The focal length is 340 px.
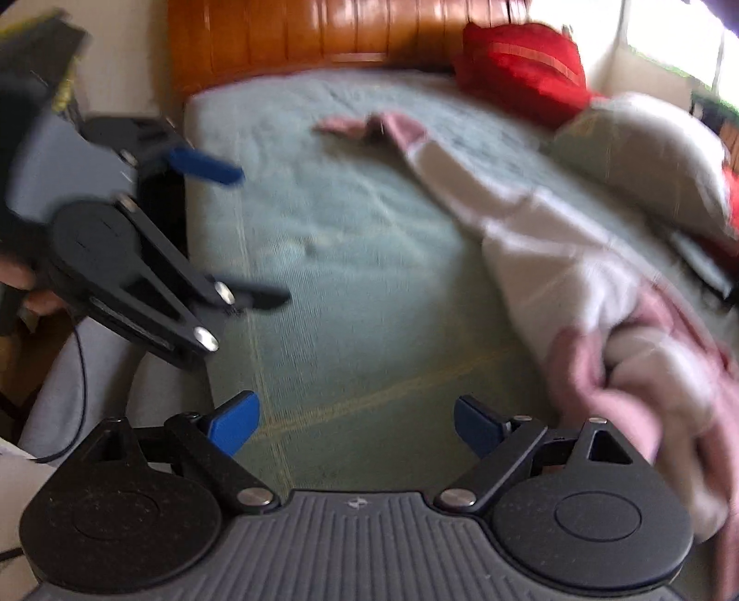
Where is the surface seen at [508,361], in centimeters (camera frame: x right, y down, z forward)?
(10.8, 3.2, 23.0)

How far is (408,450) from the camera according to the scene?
0.616ft

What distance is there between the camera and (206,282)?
0.136 m

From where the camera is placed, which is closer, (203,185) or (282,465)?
(282,465)

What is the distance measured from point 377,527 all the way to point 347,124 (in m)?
0.562

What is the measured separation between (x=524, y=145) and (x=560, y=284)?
1.890 ft

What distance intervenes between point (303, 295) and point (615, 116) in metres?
0.749

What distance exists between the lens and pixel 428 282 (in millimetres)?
279

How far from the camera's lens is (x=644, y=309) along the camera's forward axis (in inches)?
6.86

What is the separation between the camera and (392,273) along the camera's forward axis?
283 millimetres

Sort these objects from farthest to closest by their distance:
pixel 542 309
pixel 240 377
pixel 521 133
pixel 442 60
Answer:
pixel 442 60 → pixel 521 133 → pixel 240 377 → pixel 542 309

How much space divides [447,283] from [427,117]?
0.519 meters

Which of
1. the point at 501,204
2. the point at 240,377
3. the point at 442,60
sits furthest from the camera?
the point at 442,60

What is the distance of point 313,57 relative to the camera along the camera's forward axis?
905mm

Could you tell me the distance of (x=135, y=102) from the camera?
32.53 inches

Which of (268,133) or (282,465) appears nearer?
(282,465)

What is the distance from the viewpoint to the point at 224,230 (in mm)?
318

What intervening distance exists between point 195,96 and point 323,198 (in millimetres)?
780

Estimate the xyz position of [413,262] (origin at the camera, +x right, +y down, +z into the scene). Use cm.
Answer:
(4.8, -4.8, 29.5)

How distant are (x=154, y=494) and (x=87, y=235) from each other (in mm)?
107

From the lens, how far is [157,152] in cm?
16.0

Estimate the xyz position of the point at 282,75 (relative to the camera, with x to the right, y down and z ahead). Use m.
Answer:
(-0.243, -0.773, 0.882)

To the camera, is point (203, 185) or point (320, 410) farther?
point (203, 185)
